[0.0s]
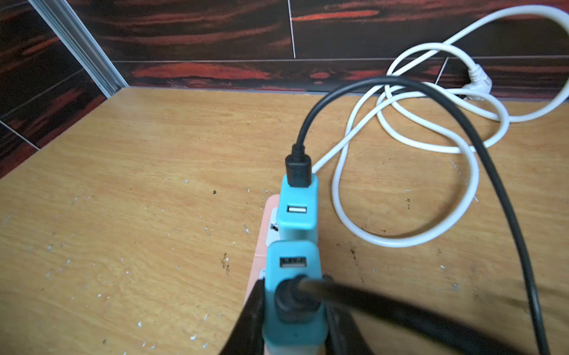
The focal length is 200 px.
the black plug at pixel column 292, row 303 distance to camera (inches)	2.6
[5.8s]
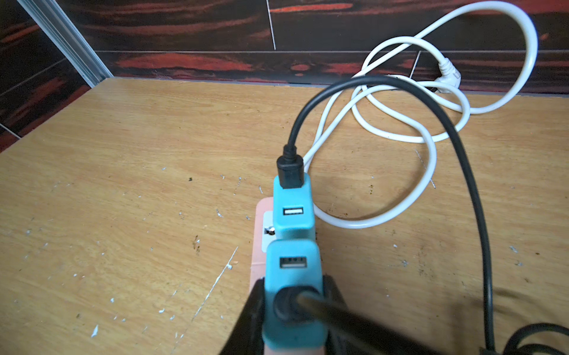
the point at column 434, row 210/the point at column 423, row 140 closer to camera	point at column 434, row 210
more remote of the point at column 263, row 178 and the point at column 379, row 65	point at column 379, row 65
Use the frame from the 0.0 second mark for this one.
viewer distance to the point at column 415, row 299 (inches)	6.0
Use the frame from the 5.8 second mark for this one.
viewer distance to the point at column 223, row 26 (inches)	13.0
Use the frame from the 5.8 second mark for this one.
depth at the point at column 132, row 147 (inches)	11.8
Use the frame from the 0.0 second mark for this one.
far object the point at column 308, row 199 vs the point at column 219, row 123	point at column 219, row 123
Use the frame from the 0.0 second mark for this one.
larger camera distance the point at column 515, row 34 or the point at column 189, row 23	point at column 189, row 23
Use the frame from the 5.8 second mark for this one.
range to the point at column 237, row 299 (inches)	6.5
